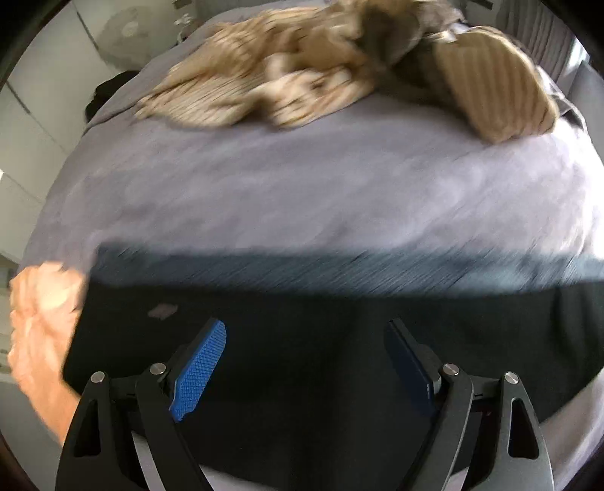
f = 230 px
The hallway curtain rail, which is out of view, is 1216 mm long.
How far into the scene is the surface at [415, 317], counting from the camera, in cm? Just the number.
16.3
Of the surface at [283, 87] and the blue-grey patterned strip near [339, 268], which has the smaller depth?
blue-grey patterned strip near [339, 268]
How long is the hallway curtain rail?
1216 mm
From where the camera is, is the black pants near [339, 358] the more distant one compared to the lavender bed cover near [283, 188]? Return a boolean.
false
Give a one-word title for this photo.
Laundry
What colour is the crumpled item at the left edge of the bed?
Light orange
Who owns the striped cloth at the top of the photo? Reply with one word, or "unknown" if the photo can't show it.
Unknown
